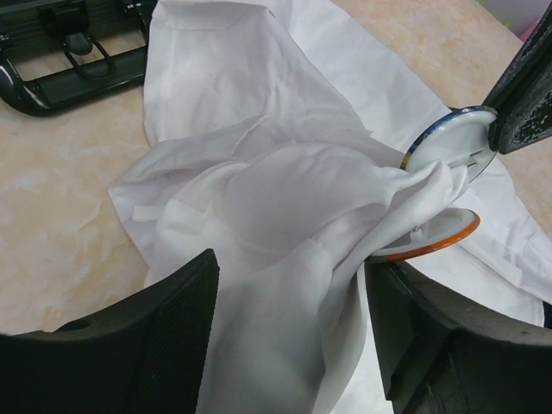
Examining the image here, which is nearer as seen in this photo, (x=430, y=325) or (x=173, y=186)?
(x=430, y=325)

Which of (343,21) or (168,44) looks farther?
(343,21)

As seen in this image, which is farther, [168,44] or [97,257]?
[168,44]

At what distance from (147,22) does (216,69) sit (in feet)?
0.231

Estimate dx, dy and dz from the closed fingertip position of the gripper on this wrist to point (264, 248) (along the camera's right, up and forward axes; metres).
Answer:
(-0.013, 0.003, 0.000)

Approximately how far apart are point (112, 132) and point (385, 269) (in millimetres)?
267

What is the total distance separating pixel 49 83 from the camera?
11.38 inches

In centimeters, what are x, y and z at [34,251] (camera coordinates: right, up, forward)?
(-16.1, -3.0, 25.7)

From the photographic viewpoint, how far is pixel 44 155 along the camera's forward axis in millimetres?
287

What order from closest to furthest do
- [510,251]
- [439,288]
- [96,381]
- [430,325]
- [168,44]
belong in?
[96,381], [430,325], [439,288], [168,44], [510,251]

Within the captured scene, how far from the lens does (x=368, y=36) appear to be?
0.389 meters

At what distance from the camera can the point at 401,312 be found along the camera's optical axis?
101 mm

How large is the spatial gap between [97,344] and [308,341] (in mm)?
71

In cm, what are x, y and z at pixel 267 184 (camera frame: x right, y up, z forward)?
(-0.3, 0.9, 14.9)

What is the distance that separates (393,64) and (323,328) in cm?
34.6

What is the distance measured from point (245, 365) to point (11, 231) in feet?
0.718

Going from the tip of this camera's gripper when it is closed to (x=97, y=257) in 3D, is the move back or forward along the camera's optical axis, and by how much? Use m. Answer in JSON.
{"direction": "forward", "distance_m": 0.116}

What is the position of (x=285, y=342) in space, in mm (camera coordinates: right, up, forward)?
(3, -42, 116)

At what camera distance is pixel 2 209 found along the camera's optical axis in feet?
0.863

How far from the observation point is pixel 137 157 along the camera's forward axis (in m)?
0.306

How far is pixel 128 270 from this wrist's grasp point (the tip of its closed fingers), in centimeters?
16.4

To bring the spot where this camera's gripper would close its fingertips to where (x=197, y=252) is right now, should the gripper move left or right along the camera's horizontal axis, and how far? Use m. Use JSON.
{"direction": "left", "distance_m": 0.042}

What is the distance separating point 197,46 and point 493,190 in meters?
0.328

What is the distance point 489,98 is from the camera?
0.126 m

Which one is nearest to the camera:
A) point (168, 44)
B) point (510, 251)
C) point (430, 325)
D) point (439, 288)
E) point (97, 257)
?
point (430, 325)

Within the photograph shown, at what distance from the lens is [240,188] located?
15.9 centimetres

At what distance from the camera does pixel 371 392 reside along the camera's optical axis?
27.1 centimetres
